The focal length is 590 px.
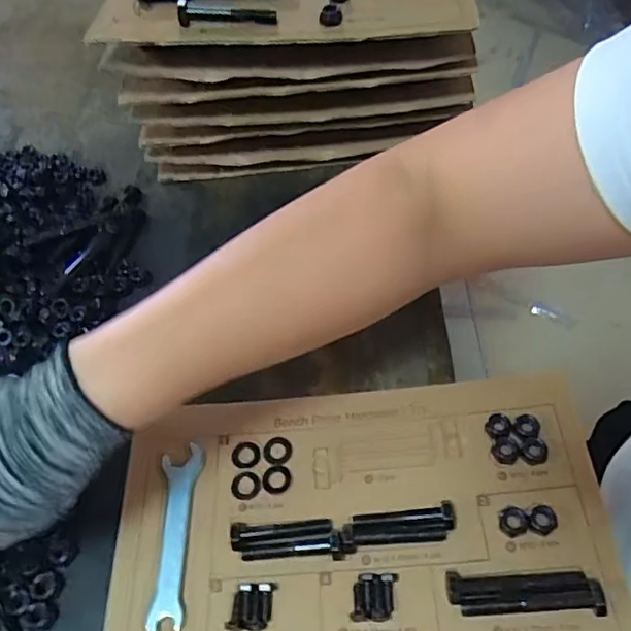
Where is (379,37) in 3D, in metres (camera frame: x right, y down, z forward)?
(0.048, -0.205, 0.438)

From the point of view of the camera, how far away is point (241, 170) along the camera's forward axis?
55.9cm

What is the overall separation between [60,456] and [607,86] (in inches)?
11.50

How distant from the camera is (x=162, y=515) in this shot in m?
0.374

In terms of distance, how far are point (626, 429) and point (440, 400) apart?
176mm

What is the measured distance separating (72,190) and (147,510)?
329 millimetres

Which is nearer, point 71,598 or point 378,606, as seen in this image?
point 378,606

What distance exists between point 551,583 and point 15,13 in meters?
0.882

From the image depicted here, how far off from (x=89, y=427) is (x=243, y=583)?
0.455 feet

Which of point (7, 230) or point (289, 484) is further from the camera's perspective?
point (7, 230)

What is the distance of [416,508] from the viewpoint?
0.361 metres

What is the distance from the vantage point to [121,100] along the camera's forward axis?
19.39 inches

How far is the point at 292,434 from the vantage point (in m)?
0.402

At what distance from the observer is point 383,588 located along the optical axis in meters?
0.331

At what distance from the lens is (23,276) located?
0.490 meters

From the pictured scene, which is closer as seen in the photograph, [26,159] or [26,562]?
[26,562]

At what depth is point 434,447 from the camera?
38.4 cm

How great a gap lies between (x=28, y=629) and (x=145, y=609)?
73 mm

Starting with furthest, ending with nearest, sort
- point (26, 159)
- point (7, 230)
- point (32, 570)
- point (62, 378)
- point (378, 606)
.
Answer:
point (26, 159) > point (7, 230) > point (32, 570) > point (378, 606) > point (62, 378)

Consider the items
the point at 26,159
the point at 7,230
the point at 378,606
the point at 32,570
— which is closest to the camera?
the point at 378,606

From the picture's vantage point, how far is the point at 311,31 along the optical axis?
444mm

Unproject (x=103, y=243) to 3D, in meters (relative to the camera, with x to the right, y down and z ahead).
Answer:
(-0.180, -0.061, 0.503)

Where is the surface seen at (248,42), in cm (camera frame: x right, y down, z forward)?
(-5.0, -20.6, 44.8)
